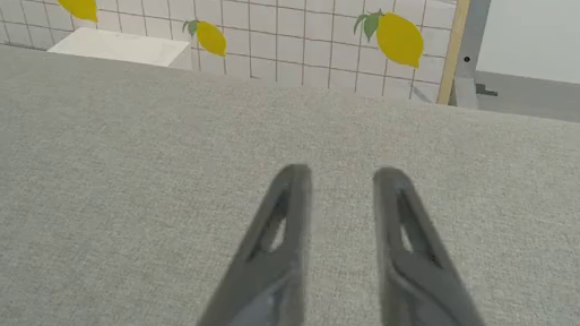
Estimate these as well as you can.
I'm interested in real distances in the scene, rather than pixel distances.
Input: How much distance lies between the spot at (371, 127) and the spot at (552, 92), point to point?
Output: about 32.1 inches
Input: How far does the camera sit from the spot at (462, 63)?
Output: about 41.5 inches
Input: How far is the spot at (371, 127) from where the picture was taken?
Output: about 16.0 inches
Input: Does the spot at (157, 44) lie farther from the camera than the spot at (150, 305)? (Y/N)
Output: Y
Input: depth of the spot at (399, 37)
Output: about 35.6 inches
Input: Which is nearest the camera out of the spot at (122, 129) and the spot at (552, 92)?
Output: the spot at (122, 129)
Input: How far off is the spot at (462, 63) from the spot at (399, 37)?
Output: about 8.5 inches
Input: Not the pixel distance, the real one: how far is the spot at (150, 305) from the spot at (122, 129)?
Output: about 6.2 inches
